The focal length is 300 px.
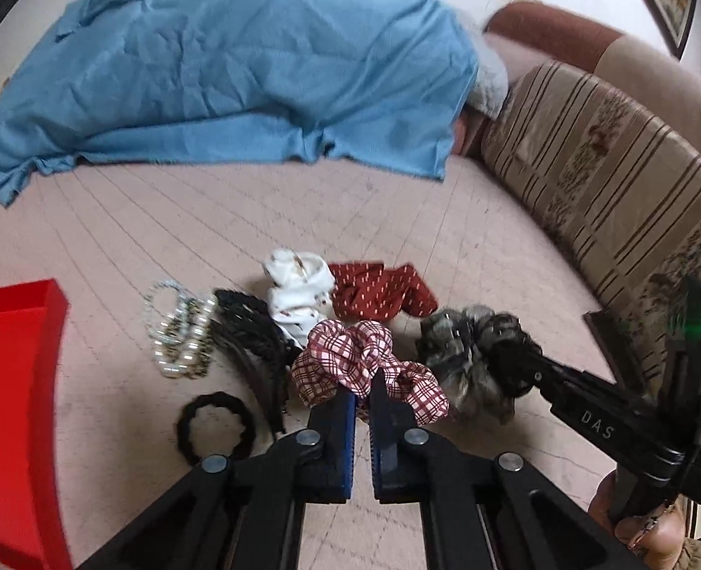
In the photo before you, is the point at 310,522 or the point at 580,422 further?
the point at 310,522

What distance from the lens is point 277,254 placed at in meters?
0.214

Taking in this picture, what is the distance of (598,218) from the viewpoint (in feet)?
1.260

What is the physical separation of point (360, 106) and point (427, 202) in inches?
8.42

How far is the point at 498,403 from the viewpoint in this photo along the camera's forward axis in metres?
0.189

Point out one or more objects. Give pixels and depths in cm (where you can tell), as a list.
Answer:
- quilted pink mattress (415,215): 39.5 cm
- black braided headband (254,343): 19.4 cm
- red tray (10,412)
- blue blanket (227,66): 32.7 cm
- dark red dotted scrunchie (380,291): 22.1 cm
- white printed scrunchie (299,289): 19.9 cm

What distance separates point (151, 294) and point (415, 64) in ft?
1.698

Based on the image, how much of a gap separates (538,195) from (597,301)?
23.6cm

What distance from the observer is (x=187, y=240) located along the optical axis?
272 mm

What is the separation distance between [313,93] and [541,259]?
0.446 meters

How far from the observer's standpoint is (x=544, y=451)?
208 mm

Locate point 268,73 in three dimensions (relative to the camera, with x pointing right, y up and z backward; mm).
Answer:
(-122, 309, -353)

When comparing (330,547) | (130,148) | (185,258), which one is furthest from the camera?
(130,148)

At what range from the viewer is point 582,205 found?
41.1 cm

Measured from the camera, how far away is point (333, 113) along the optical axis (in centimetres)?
44.9

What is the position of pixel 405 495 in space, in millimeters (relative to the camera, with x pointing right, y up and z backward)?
(13, -52, -61)

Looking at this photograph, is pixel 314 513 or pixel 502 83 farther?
pixel 502 83

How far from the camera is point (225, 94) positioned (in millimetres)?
357
